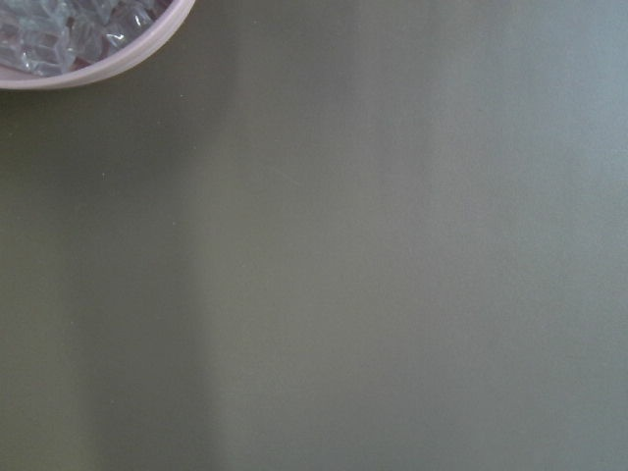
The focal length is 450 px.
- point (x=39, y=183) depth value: 12.5 inches.
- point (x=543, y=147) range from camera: 13.5 inches.
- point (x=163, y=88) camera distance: 12.4 inches.
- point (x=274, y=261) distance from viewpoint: 13.3 inches.
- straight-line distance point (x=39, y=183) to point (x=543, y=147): 14.5 inches.
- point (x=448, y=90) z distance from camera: 13.1 inches.
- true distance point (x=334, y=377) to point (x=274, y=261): 4.0 inches.
